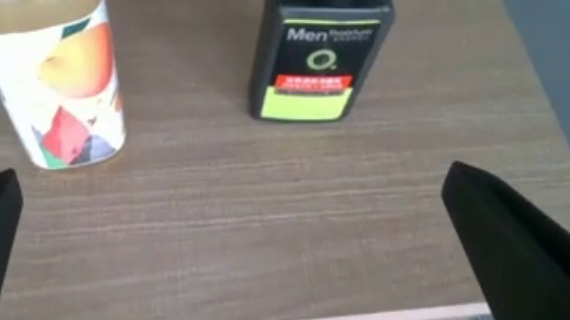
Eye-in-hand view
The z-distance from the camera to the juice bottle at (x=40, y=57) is 24 centimeters.
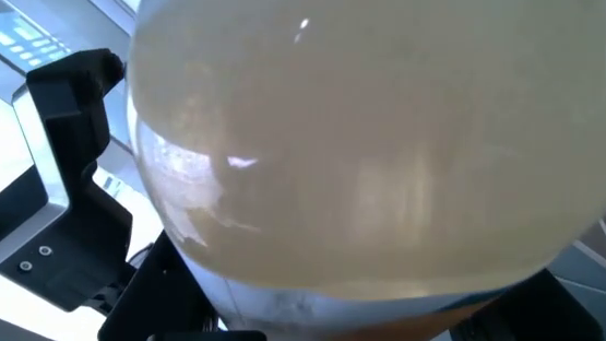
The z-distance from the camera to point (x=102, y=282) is 27 centimeters.
